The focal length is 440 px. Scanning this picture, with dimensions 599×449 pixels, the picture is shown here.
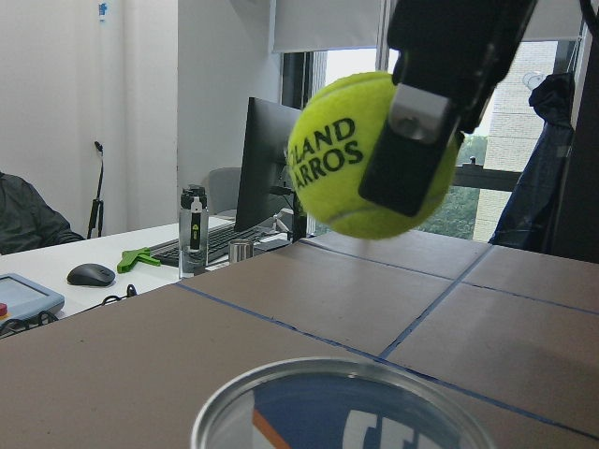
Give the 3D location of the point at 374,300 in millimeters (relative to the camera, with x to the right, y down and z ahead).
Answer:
(131, 129, 761)

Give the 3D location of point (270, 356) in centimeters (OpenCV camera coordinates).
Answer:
(-3.8, 16.5, 55.4)

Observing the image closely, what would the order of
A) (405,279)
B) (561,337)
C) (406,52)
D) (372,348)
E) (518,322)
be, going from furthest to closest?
(405,279), (518,322), (561,337), (372,348), (406,52)

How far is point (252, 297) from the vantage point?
0.736m

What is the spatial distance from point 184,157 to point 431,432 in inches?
85.37

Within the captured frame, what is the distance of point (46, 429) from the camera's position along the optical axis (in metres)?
0.400

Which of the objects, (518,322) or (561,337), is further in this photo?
(518,322)

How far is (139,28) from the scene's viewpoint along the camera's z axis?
7.551 feet

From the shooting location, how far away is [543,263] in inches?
42.13

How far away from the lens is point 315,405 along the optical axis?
1.517 ft

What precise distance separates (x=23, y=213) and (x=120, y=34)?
4.359 ft

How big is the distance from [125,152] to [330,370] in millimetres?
2324

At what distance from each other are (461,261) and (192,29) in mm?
1931

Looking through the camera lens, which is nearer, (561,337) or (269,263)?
(561,337)

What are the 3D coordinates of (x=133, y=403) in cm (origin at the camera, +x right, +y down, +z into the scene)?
(-17.1, 18.2, 44.7)

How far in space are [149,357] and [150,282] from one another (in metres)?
0.551

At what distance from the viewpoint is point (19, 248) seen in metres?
1.333

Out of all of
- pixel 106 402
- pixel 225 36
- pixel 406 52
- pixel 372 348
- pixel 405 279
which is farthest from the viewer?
pixel 225 36

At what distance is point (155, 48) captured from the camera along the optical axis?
7.473 feet

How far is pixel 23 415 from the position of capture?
0.417 m

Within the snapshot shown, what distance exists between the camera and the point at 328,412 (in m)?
0.451

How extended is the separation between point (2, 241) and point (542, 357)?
1.443m

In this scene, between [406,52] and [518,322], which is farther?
[518,322]
